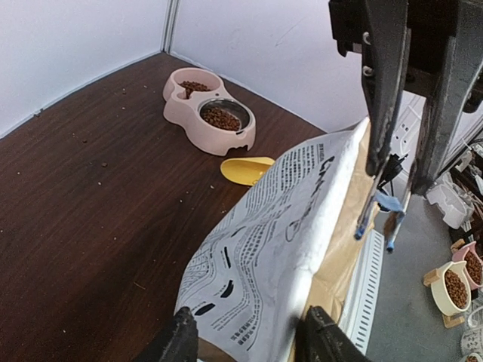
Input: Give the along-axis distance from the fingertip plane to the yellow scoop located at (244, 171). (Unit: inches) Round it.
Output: 15 inches
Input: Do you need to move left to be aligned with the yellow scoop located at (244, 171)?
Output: Yes
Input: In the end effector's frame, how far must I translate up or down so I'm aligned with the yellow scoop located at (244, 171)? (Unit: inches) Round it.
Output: 3 inches down
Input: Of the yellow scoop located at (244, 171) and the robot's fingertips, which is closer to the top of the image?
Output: The yellow scoop located at (244, 171)
